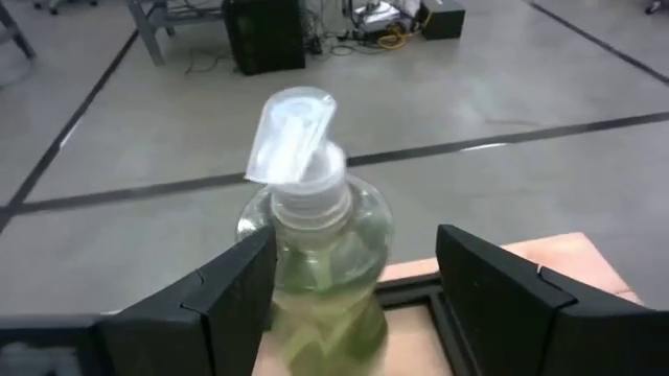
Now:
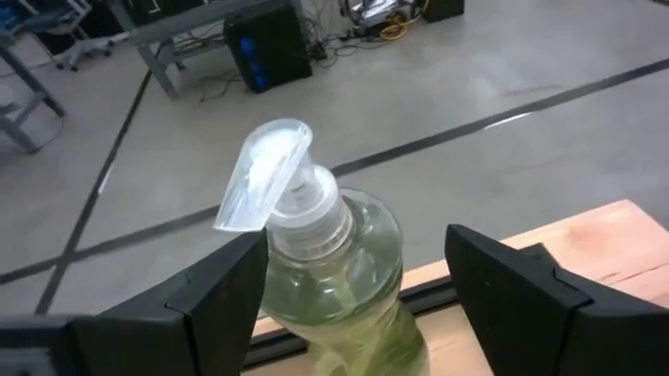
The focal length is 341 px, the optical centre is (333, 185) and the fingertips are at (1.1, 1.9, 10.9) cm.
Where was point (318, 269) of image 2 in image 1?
[307, 240]
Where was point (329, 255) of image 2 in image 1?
[321, 229]
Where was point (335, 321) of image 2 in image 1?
[314, 294]
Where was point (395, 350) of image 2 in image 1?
[362, 333]
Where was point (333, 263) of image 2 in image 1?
[323, 238]
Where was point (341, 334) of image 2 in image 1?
[317, 309]
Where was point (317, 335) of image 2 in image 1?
[295, 306]
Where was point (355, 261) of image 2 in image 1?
[344, 241]
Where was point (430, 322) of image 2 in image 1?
[394, 317]
